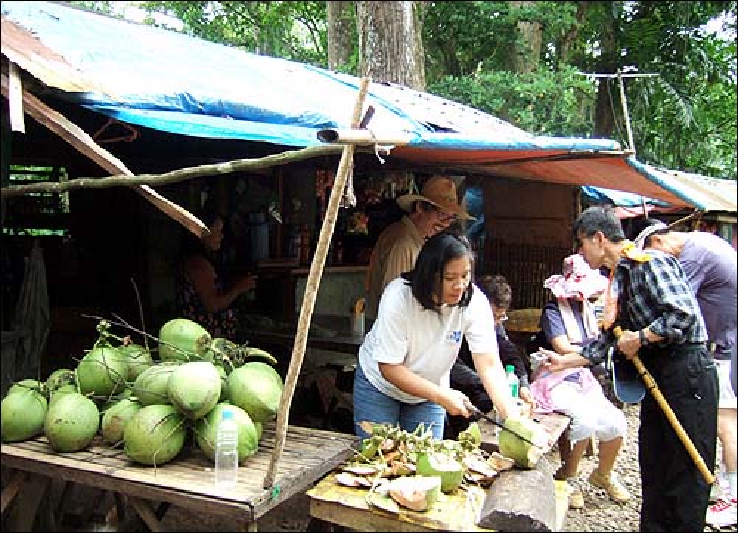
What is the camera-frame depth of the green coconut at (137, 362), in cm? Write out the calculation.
Edge pixels: (122, 344), (134, 381)
True size across the line of sight ≈ 16.5 cm
Apparent size = √((134 - 122)² + (381 - 344)²) = 39 px
Focal length ≈ 660 px
Distance from the camera = focal length × true size / apparent size = 660 × 16.5 / 39 = 279.2 cm
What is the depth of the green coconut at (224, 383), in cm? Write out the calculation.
Edge pixels: (221, 365), (224, 401)
True size across the line of sight ≈ 14.3 cm
Apparent size = √((224 - 221)² + (401 - 365)²) = 36 px
Distance from the camera = focal length × true size / apparent size = 660 × 14.3 / 36 = 262.2 cm
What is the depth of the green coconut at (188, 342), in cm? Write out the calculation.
Edge pixels: (158, 338), (211, 338)
True size across the line of sight ≈ 22.7 cm
Apparent size = 211 - 158 = 53 px
Distance from the camera = focal length × true size / apparent size = 660 × 22.7 / 53 = 282.7 cm
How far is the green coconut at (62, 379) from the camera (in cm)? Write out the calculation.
Edge pixels: (45, 383), (74, 375)
True size across the line of sight ≈ 12.7 cm
Apparent size = √((74 - 45)² + (383 - 375)²) = 30 px
Distance from the camera = focal length × true size / apparent size = 660 × 12.7 / 30 = 279.4 cm
